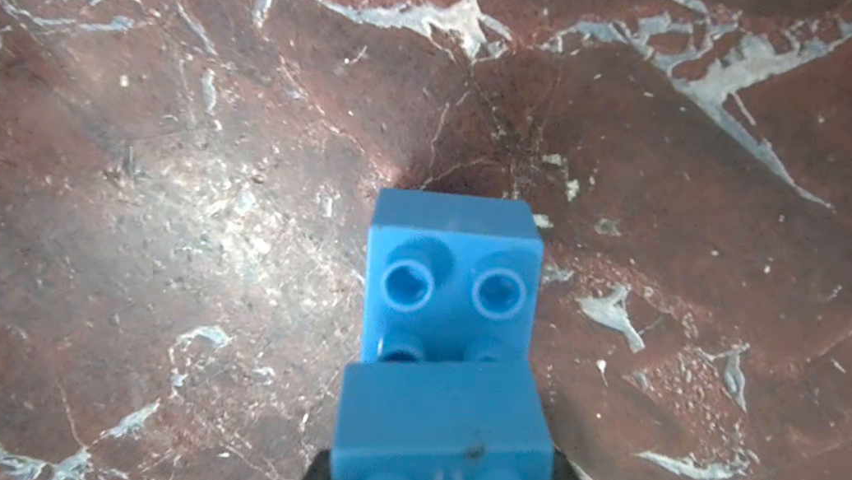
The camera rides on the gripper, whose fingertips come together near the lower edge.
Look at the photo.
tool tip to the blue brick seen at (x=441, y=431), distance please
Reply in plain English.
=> The Euclidean distance from the gripper fingertips to the blue brick seen at (x=441, y=431) is 0.018 m.
